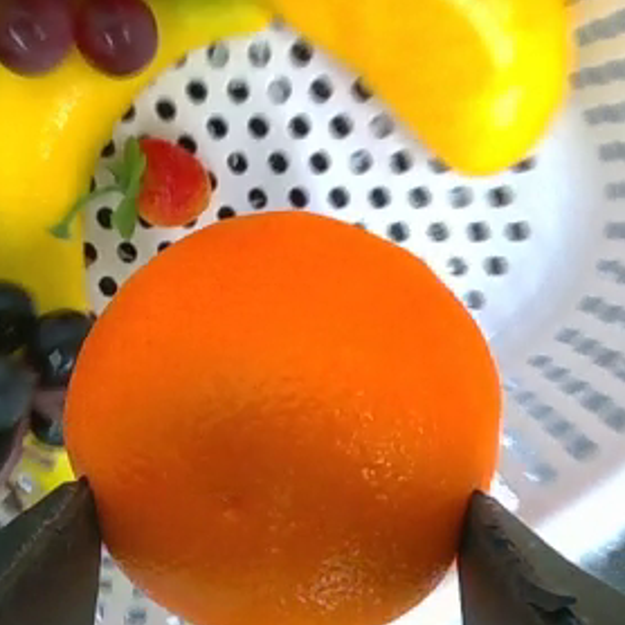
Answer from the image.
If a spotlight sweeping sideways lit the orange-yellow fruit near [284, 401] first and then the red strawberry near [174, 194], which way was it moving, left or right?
left

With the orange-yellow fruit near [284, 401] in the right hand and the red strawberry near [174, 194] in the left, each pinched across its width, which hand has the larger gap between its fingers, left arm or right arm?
right arm

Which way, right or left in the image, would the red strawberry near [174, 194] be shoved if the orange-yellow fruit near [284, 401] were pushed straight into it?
left

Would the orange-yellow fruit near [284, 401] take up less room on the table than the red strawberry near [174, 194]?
no

